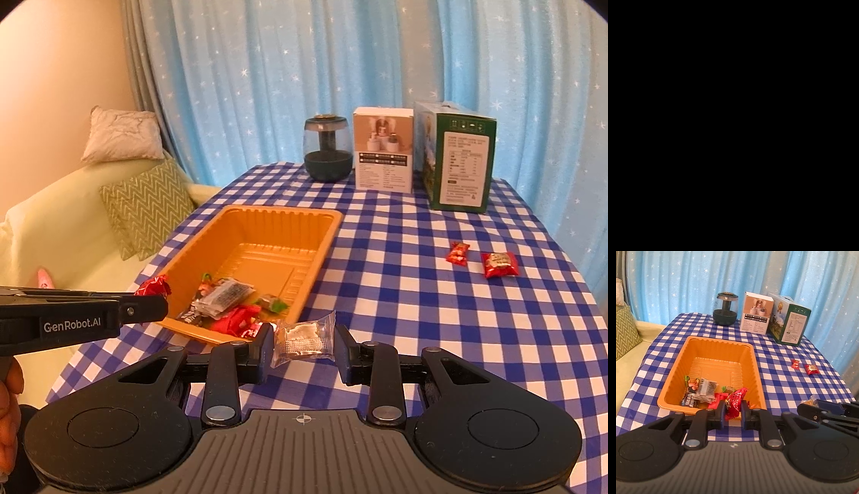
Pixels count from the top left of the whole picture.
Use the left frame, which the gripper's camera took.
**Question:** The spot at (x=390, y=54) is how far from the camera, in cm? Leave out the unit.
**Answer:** 69

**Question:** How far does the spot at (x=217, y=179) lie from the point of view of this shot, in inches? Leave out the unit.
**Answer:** 54

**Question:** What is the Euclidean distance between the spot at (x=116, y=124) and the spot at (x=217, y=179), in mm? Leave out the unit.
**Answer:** 640

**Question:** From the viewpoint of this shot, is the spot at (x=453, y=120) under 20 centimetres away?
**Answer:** Nope

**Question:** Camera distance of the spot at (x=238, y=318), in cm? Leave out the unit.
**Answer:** 33

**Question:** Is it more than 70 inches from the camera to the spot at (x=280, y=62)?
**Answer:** Nope

